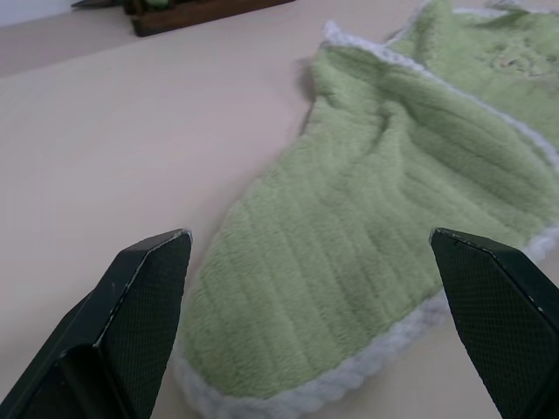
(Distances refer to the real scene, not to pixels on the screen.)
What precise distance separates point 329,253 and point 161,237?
85 mm

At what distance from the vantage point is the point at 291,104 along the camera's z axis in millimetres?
265

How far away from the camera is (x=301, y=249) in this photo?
15.7 cm

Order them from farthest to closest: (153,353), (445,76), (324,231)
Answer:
(445,76) → (324,231) → (153,353)

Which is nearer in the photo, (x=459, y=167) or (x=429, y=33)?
(x=459, y=167)

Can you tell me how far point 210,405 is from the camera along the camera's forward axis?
11.7 centimetres

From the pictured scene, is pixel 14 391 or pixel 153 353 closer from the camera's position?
pixel 14 391

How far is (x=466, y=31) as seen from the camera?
0.334m

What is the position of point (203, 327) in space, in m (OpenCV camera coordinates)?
(-0.030, 0.046, 0.134)

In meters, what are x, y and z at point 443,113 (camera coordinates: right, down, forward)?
(0.096, -0.057, 0.202)

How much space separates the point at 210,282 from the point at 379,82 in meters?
0.184

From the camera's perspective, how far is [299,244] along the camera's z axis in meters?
0.159

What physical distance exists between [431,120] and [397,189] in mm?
61

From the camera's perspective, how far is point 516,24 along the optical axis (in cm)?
33.9

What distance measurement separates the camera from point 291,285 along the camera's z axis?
14.5 cm

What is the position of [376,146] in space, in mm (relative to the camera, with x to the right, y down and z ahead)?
(58, -39, 208)

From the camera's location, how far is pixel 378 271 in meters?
0.146

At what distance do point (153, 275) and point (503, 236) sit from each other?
156 millimetres

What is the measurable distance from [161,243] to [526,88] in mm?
294

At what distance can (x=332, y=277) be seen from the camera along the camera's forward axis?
146 millimetres

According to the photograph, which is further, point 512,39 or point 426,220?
point 512,39

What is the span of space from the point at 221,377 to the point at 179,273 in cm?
5.2

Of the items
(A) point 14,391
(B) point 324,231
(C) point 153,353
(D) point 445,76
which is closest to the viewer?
(A) point 14,391
